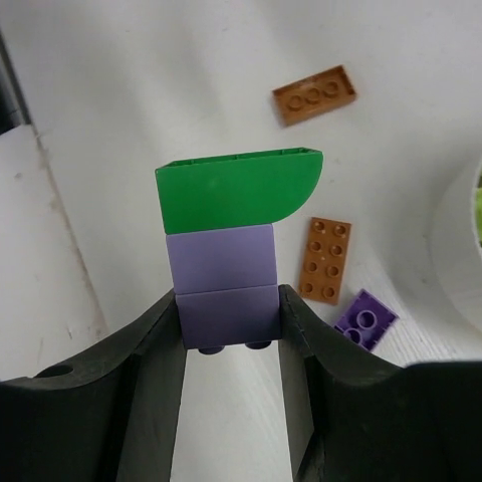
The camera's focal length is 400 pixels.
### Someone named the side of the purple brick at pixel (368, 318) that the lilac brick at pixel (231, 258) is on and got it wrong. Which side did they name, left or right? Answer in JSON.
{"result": "right"}

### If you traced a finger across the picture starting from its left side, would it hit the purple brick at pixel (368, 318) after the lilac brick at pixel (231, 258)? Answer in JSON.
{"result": "yes"}

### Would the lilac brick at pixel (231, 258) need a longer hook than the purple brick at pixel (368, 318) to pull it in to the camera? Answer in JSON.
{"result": "no"}

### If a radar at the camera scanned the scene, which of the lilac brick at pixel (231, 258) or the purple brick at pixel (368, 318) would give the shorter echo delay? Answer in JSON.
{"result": "the lilac brick"}

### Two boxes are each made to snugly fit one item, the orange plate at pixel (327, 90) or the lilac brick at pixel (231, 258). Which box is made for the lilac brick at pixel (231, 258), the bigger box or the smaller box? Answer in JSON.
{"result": "the smaller box"}

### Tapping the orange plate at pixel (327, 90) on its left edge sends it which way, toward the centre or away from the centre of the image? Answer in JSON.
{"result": "away from the centre"}

